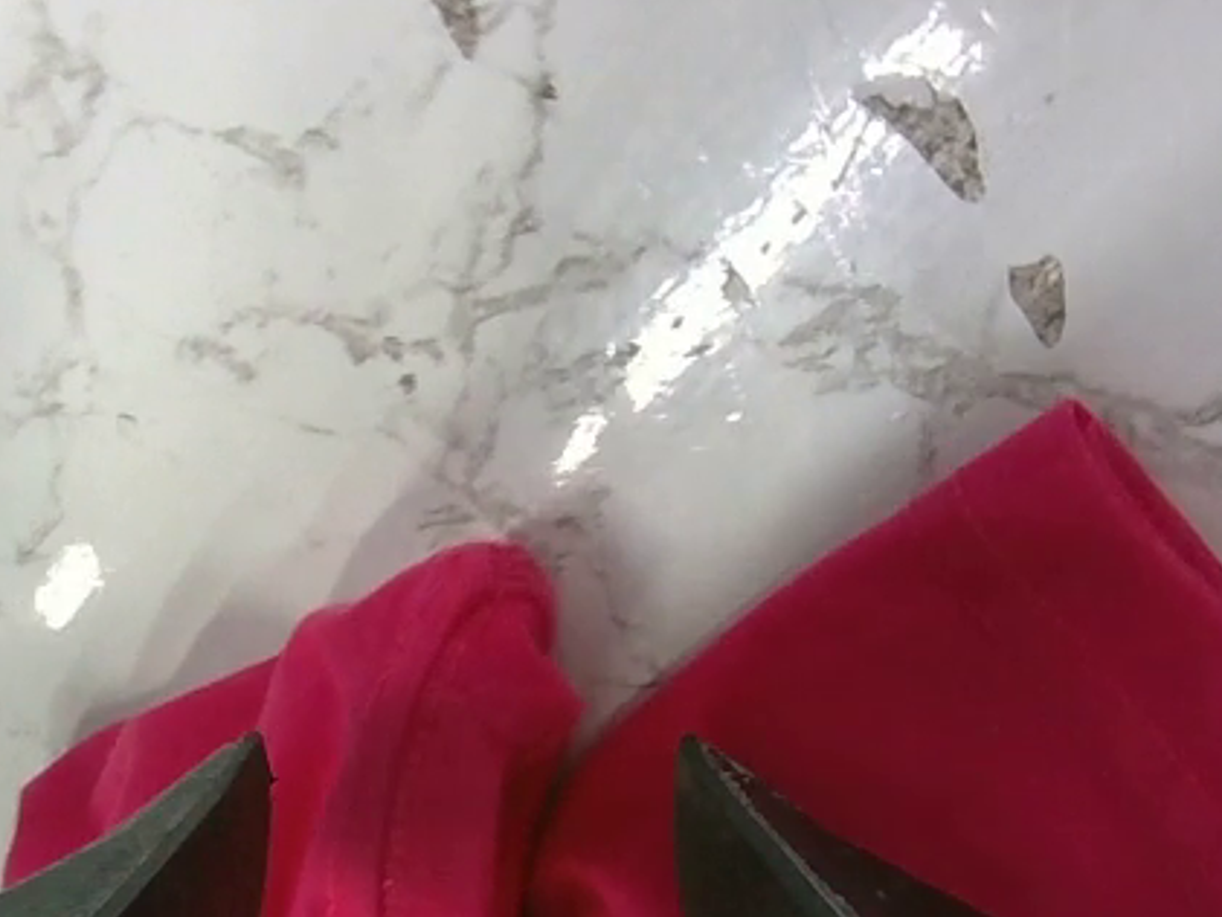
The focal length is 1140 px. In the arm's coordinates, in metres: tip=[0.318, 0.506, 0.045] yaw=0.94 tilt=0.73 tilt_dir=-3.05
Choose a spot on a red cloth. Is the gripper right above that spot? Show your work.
Red cloth: pixel (1026, 695)
Going straight down, the gripper lands at: (467, 770)
Error right in the image ≈ 0.063 m
Error up in the image ≈ 0.020 m
Image right, in the arm's axes = (cos(yaw), sin(yaw)) = (cos(0.94), sin(0.94)) = (0.590, 0.808)
Image up, in the arm's axes = (-sin(yaw), cos(yaw)) = (-0.808, 0.590)
Move = error right × image right + error up × image up = 0.063 × (0.590, 0.808) + 0.020 × (-0.808, 0.590) = (0.021, 0.063) m
Goal = tip + move = (0.318, 0.506) + (0.021, 0.063) = (0.339, 0.569) m
Length of the move = √(0.021² + 0.063²) = 0.066 m
Lined up (within 0.02 m)? 0.066 ≥ 0.02, so no
